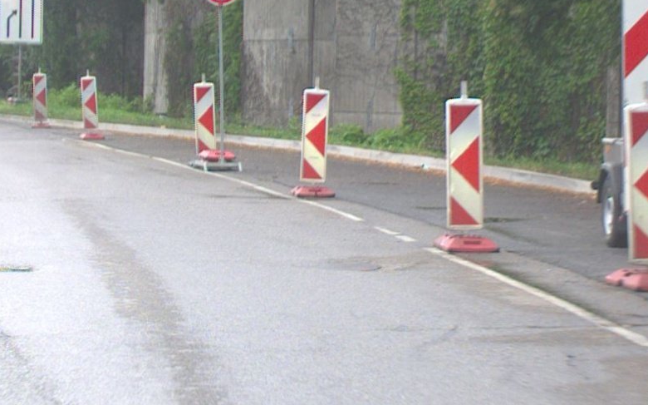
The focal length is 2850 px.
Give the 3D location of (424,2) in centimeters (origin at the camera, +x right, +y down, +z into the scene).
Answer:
(199, -391, 5625)

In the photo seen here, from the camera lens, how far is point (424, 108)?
56.2 m

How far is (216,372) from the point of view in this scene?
14105 mm

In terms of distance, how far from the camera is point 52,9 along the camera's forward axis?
79.3 m

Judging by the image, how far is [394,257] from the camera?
75.8ft

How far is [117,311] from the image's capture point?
57.9 ft

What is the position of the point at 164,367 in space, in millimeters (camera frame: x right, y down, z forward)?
(-802, 823, 14290)

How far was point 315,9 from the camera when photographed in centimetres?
6179

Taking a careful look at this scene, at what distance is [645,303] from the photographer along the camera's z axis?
18.5 m

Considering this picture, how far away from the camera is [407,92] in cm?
5637

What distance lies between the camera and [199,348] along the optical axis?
1530 centimetres
